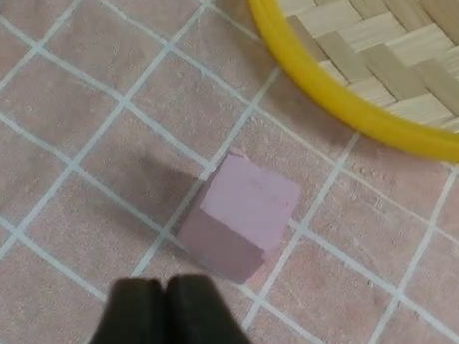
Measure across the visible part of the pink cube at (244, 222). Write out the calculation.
True size ~ 3.9 cm
Edges: (195, 192), (279, 244)
Apparent size = sqrt((279 - 195)**2 + (244 - 192)**2) = 99 px
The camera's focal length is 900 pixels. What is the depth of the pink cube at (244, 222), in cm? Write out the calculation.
Depth = focal length * true size / apparent size = 900 * 3.9 / 99 = 35.5 cm
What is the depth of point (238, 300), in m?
0.376
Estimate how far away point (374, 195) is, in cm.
41.4
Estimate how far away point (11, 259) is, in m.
0.364
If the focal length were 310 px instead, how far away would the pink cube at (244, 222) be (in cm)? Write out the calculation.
Depth = focal length * true size / apparent size = 310 * 3.9 / 99 = 12.2 cm
